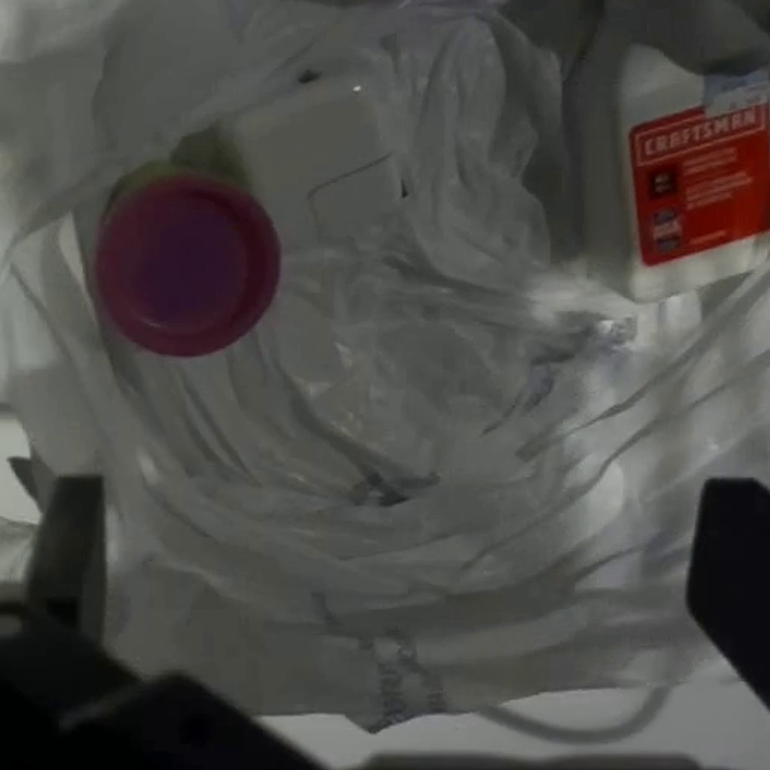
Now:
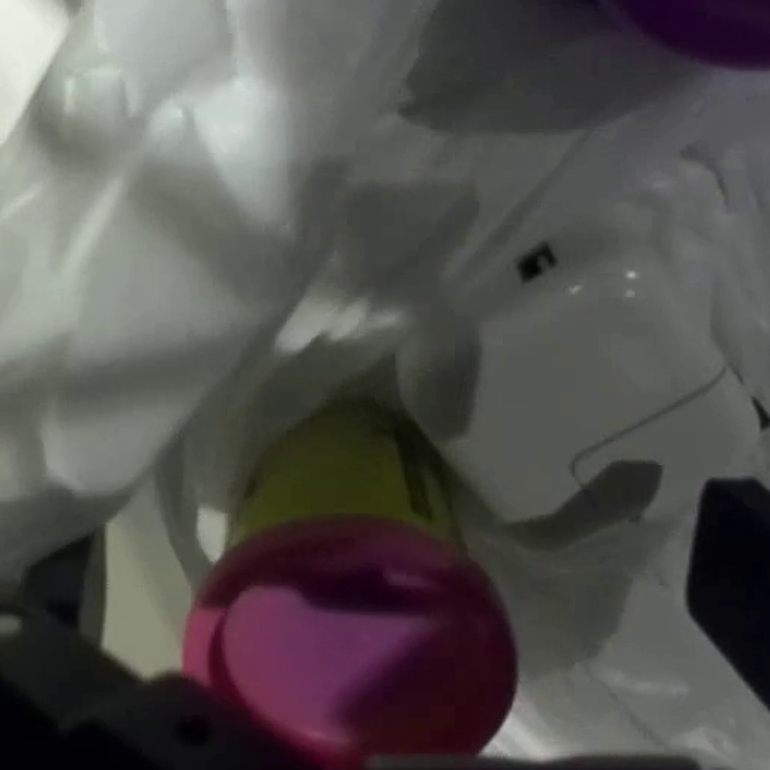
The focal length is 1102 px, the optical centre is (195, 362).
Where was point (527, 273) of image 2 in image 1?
[303, 81]
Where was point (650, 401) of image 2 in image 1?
[356, 160]
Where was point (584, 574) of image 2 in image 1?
[288, 296]
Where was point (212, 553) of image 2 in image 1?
[78, 236]
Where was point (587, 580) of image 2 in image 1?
[289, 301]
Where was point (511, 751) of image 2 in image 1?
[226, 412]
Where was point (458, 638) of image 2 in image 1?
[253, 252]
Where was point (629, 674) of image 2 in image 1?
[300, 371]
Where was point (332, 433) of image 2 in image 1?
[181, 155]
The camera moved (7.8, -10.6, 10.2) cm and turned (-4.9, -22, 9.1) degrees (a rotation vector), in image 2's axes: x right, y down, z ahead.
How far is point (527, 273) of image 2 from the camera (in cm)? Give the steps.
In image 1: (303, 81)
Lens distortion: small
Corrected for the turn = (303, 81) rotated by (4.9, 22, -9.1) degrees = (715, -114)
Shift in y = -114 - 273 = -387 px
Pixels from centre = -114 - 362 = -476 px
Depth = (focal length × move down - pixels from centre × move ahead) / shift = (1102 × (-10.6) - (-476) × 10.2) / (-387) = (-11681.2 - (-4855.2)) / (-387) = -6826 / (-387) = 17.6 cm
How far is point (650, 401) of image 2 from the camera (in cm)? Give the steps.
In image 1: (356, 160)
Lens distortion: small
Corrected for the turn = (356, 160) rotated by (4.9, 22, -9.1) degrees = (796, -40)
Shift in y = -40 - 401 = -441 px
Pixels from centre = -40 - 362 = -402 px
Depth = (focal length × move down - pixels from centre × move ahead) / shift = (1102 × (-10.6) - (-402) × 10.2) / (-441) = (-11681.2 - (-4100.4)) / (-441) = -7580.8 / (-441) = 17.2 cm
